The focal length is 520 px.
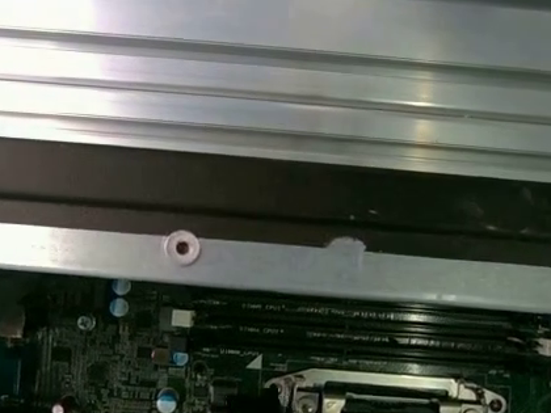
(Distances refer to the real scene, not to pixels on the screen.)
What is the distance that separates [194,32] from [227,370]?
15.7cm

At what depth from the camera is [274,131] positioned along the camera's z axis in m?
0.254

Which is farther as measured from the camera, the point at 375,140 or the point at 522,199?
the point at 375,140

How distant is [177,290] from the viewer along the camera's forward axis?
203 millimetres

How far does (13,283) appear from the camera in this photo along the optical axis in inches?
5.86

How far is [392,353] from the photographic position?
0.734 ft

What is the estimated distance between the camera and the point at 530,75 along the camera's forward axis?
267mm

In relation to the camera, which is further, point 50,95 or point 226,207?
point 50,95

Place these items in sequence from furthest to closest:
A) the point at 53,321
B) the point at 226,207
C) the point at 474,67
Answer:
the point at 474,67, the point at 53,321, the point at 226,207

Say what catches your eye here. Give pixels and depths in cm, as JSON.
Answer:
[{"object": "green motherboard", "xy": [109, 379], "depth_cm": 21.1}]

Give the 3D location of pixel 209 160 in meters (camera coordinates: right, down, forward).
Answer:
(-0.009, -0.006, 0.072)

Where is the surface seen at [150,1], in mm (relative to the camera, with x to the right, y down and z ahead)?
(-60, -98, 246)

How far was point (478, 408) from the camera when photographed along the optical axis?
0.732ft

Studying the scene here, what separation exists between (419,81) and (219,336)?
15.4 centimetres

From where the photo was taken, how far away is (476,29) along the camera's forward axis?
26.4 centimetres

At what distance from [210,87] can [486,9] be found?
14.0 cm

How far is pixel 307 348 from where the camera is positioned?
220 millimetres

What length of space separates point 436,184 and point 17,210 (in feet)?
0.192
